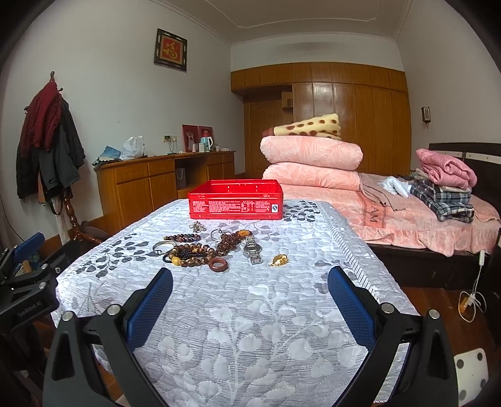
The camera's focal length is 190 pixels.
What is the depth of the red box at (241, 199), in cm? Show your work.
Actual size ≈ 24.1 cm
Edges: (188, 199), (282, 199)
Size in the image = 282 - 188 = 94 px
Depth = focal length · actual size / size in the image = 190 · 24.1 / 94 = 48.7 cm
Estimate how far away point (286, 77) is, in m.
3.064
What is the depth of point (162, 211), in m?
0.574
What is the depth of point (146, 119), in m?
1.974
